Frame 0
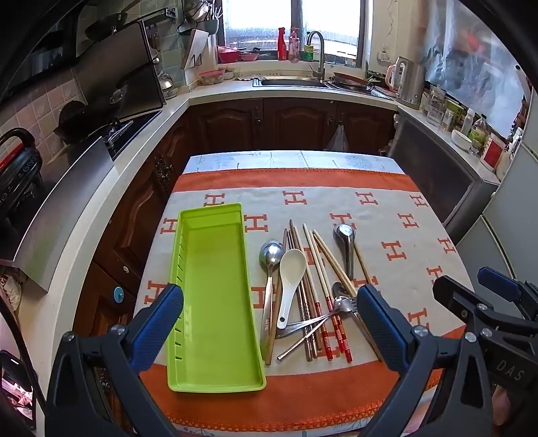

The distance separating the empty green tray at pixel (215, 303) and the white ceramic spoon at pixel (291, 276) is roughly twelve centimetres.
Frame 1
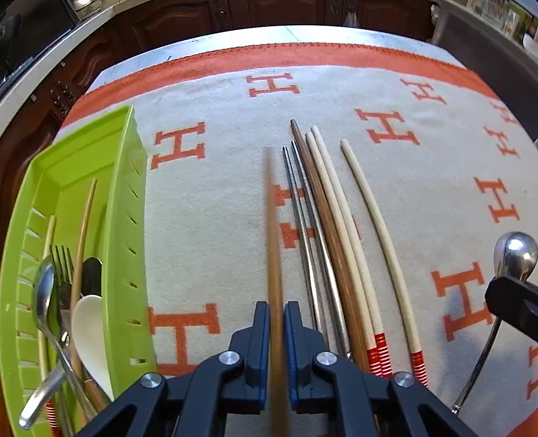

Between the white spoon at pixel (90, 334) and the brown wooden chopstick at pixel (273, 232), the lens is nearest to the white spoon.
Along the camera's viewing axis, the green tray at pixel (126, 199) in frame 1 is thirteen centimetres out.
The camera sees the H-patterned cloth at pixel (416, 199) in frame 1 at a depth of fifteen centimetres.
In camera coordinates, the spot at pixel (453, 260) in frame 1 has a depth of thirteen centimetres.
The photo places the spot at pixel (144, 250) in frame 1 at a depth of fifteen centimetres.
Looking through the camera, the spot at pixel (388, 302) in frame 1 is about twelve centimetres away.
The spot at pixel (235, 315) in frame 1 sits twelve centimetres from the camera.
